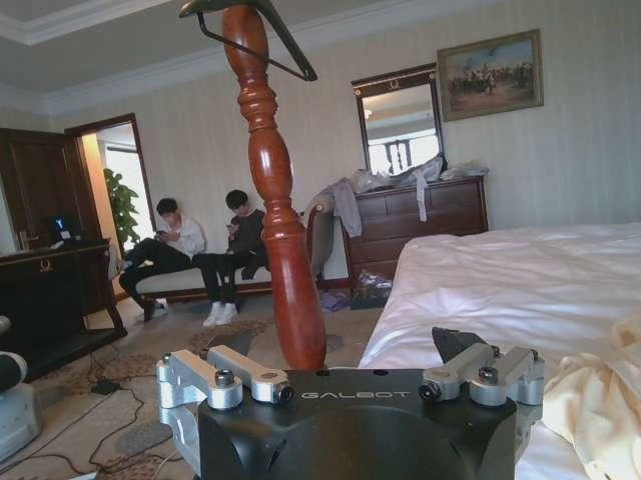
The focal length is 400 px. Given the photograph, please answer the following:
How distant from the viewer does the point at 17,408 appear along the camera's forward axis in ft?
5.595

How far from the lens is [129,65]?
3977mm

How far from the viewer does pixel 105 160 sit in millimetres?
4592

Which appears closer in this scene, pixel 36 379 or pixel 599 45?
pixel 36 379

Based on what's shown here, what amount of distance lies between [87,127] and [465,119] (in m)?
4.015

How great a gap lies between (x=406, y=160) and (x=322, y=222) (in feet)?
3.355

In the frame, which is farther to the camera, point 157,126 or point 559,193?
point 157,126

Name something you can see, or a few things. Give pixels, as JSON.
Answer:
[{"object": "slim black hanger", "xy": [255, 34]}]

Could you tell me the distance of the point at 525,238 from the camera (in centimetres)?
145.3

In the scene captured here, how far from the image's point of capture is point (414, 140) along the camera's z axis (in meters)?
3.552

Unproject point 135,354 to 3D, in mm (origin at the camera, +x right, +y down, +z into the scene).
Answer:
(-1317, 769, 2770)

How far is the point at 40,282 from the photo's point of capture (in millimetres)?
2681

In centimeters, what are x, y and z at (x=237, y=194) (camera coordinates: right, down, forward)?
(-80.4, -48.9, 376.1)

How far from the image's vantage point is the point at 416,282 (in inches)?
39.97

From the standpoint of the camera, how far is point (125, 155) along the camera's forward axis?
4.478 m

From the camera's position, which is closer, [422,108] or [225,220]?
[422,108]

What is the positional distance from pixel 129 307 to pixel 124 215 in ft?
5.733

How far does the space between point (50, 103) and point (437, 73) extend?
13.955 feet
